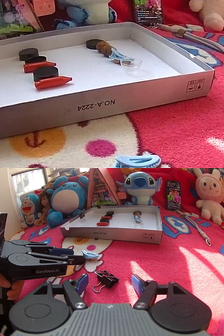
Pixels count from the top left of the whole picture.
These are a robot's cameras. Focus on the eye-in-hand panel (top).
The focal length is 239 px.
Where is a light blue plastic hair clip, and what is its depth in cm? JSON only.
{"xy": [136, 164], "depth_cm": 17.5}
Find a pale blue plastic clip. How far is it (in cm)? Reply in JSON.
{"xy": [120, 56], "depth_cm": 33.8}
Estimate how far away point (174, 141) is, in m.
0.21
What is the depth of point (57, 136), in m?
0.21
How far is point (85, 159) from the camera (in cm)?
19.3
